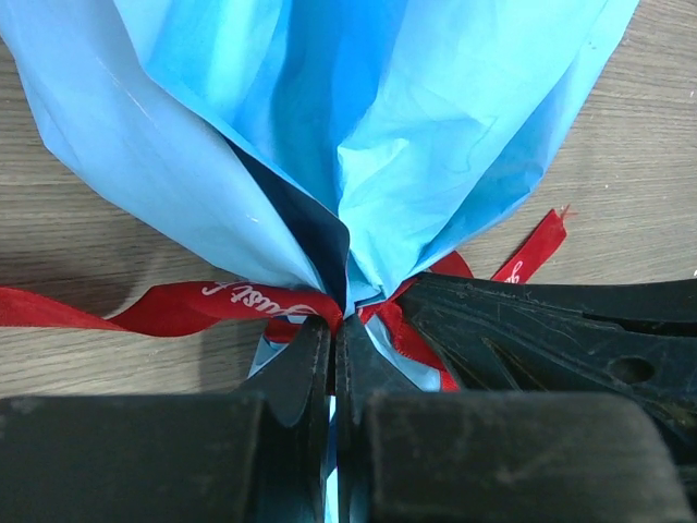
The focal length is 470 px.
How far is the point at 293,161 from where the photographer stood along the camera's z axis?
4.86 inches

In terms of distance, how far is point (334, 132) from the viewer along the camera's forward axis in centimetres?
11.3

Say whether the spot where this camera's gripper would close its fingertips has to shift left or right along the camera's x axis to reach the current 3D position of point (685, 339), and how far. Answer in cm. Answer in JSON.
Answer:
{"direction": "right", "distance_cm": 8.7}

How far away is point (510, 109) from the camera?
0.105m

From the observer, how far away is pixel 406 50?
0.303 feet

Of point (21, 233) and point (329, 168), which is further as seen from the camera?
point (21, 233)

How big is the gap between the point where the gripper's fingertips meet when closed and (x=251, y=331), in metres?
0.063

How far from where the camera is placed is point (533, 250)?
285mm

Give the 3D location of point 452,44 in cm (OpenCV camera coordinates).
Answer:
(2.0, -4.2, 9.2)

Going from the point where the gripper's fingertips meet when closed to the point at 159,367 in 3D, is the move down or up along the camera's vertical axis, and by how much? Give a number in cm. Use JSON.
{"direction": "down", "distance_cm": 2.3}

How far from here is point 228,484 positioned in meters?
0.030

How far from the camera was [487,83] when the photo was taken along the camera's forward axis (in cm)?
9.8

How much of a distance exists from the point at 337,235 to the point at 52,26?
7.4 cm

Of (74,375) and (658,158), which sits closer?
(74,375)

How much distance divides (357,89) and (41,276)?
123mm

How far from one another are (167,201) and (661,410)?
12.2cm

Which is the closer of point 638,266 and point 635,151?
point 635,151

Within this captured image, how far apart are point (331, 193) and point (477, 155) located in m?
0.037

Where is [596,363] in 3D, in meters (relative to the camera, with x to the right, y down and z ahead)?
(0.063, 0.026, 0.121)

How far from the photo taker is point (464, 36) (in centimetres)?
9.1

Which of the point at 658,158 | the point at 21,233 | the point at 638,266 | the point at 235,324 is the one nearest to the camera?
the point at 21,233

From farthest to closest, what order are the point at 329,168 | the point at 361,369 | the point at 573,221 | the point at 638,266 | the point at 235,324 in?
1. the point at 638,266
2. the point at 573,221
3. the point at 235,324
4. the point at 329,168
5. the point at 361,369

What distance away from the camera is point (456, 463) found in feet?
0.102

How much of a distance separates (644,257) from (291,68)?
0.339 m

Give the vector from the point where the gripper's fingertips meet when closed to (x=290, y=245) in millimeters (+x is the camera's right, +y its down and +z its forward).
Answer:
(-8, -23, -34)

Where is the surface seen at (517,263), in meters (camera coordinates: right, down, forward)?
(0.100, 0.001, 0.280)

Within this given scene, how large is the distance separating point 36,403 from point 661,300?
14.1cm
